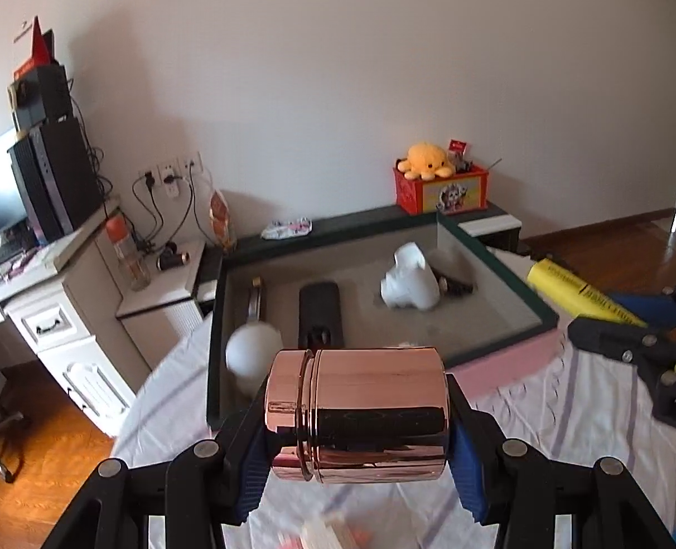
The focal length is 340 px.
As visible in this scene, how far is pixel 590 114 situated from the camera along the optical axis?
4.474 feet

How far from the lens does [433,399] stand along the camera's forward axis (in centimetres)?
8.7

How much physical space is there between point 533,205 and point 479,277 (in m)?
1.559

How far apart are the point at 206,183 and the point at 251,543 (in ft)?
4.089

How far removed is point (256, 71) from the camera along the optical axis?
1051 mm

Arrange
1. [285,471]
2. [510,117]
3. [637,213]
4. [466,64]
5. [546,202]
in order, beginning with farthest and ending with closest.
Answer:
[637,213] → [546,202] → [510,117] → [466,64] → [285,471]

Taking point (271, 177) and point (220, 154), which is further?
point (271, 177)

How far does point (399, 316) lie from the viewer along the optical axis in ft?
1.137

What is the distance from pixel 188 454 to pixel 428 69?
56.96 inches

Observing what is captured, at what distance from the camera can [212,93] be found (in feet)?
3.464

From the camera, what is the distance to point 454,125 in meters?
1.299

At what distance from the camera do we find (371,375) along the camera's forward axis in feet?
0.306

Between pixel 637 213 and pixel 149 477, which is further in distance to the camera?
pixel 637 213

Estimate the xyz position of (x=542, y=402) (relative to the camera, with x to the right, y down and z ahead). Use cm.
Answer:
(16.7, 10.3, 23.0)

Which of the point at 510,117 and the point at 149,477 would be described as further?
the point at 510,117

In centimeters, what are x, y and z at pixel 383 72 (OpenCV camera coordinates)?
(16.2, -77.5, 114.4)

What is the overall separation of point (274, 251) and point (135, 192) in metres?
1.066

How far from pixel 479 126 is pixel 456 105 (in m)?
0.152

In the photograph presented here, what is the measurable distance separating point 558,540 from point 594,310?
15.5 centimetres

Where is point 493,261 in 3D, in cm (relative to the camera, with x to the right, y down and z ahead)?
(15.6, -1.5, 32.1)

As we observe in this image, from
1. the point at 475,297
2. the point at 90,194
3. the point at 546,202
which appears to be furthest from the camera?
the point at 546,202

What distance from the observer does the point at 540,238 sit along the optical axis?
66.99 inches

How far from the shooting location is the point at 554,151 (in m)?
1.444
